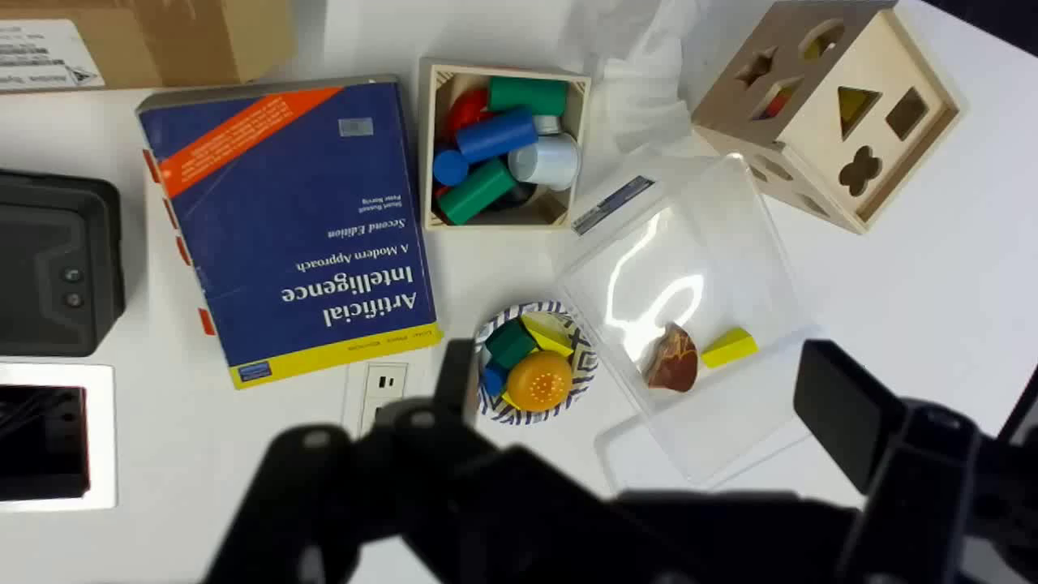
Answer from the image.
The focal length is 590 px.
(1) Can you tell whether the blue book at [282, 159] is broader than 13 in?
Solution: no
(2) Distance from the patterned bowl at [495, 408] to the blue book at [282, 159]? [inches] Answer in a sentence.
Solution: The Euclidean distance from the blue book at [282, 159] to the patterned bowl at [495, 408] measures 12.3 in.
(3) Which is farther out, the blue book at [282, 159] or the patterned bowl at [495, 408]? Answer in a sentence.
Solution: As for the blue book at [282, 159] and the patterned bowl at [495, 408], the farther away is the patterned bowl.
